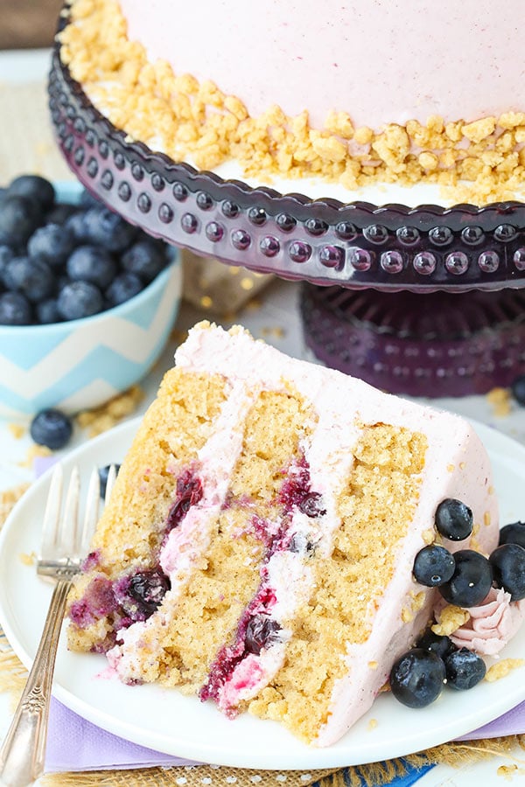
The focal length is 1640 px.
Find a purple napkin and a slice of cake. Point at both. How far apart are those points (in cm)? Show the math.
Purple napkin: at (94, 747), depth ~ 48.0 cm
Slice of cake: at (275, 536), depth ~ 49.3 cm
Offset in the image plane ~ 8.0 cm
Depth offset = 49.3 - 48.0 = 1.3 cm
Total distance = sqrt(offset in the image plane**2 + depth offset**2) = sqrt(8.0**2 + 1.3**2) = 8.1 cm
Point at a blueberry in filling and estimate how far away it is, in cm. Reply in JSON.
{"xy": [184, 498], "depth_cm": 50.0}
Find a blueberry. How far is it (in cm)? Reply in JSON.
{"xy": [417, 678], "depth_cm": 46.6}
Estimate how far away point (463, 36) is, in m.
0.489
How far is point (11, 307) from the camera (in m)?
0.604
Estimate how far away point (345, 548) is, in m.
0.482
